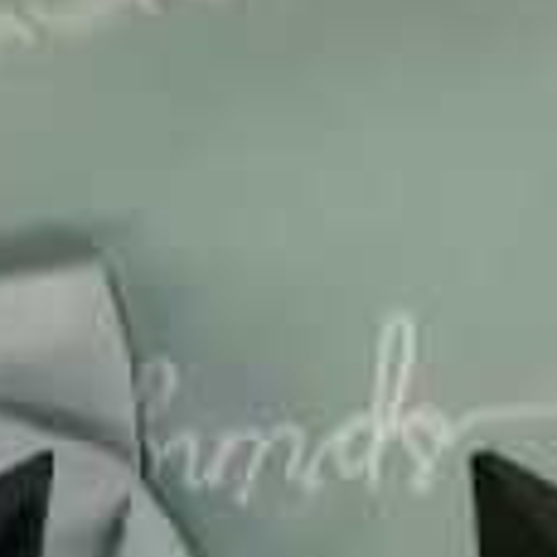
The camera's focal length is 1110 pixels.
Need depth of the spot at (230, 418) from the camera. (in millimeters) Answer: Approx. 291 mm
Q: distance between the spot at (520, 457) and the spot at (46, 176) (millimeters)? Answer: Approx. 139 mm
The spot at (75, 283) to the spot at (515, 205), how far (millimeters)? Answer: Approx. 118 mm
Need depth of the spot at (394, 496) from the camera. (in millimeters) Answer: Approx. 279 mm
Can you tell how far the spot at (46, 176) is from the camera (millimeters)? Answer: Approx. 290 mm
